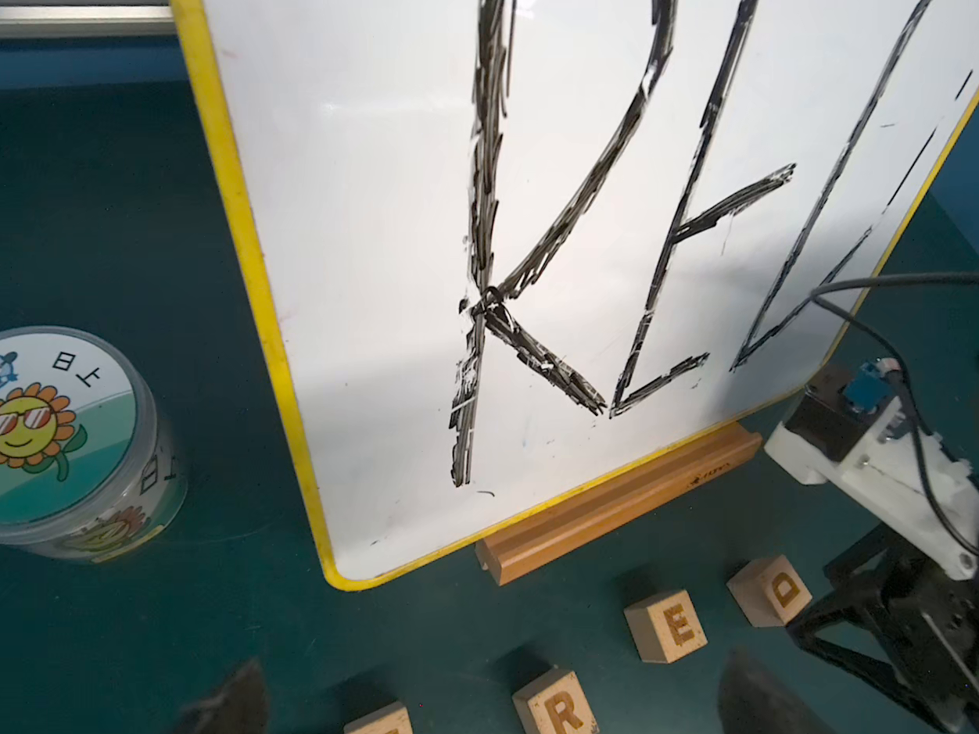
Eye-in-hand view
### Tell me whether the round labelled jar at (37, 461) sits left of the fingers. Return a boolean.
true

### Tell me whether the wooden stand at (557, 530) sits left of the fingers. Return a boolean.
false

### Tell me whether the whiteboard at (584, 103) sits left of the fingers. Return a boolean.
false

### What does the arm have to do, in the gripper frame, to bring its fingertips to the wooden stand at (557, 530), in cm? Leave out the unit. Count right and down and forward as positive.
3.7, 10.7, 14.7

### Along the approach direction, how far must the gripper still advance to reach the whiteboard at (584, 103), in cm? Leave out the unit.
10.9

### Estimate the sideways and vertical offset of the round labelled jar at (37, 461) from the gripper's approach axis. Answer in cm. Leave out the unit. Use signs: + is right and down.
-17.4, 3.3

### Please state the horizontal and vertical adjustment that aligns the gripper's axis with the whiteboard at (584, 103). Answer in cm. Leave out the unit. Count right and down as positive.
2.8, -8.3

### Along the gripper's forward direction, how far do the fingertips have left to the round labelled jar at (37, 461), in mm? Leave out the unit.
104

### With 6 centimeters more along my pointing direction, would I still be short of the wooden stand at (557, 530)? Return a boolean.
true

